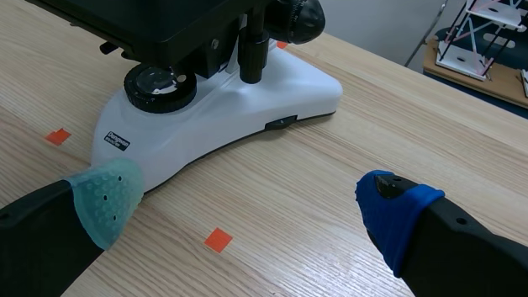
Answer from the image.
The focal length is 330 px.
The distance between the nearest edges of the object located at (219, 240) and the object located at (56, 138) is 196 mm.
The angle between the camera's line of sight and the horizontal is 51°.
